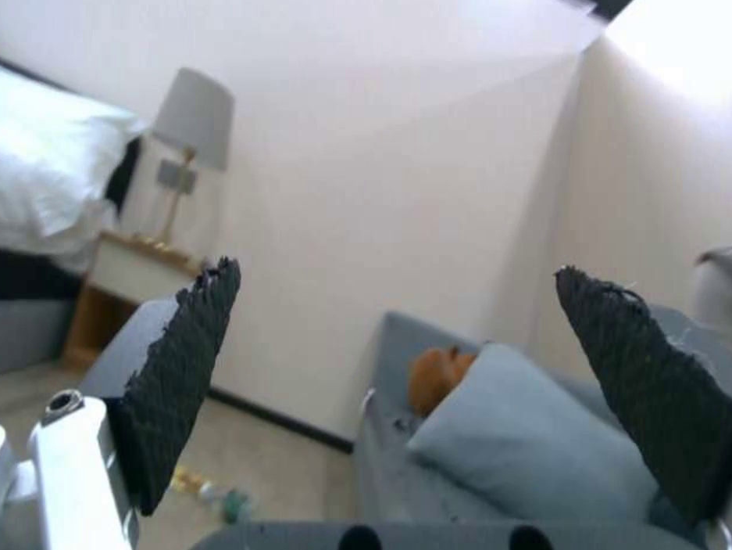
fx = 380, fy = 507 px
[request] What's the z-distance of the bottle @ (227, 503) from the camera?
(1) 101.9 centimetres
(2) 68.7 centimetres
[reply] 1
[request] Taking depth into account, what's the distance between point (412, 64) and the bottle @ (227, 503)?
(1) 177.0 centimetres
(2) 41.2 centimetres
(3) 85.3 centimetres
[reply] 1
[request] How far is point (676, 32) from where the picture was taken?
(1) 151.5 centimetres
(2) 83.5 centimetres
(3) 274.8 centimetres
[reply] 1
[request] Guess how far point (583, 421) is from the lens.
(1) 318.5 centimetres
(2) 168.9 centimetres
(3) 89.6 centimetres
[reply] 3
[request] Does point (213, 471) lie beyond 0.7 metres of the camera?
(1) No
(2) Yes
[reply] 2
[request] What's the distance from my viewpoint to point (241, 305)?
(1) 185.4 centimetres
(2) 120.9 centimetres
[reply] 1
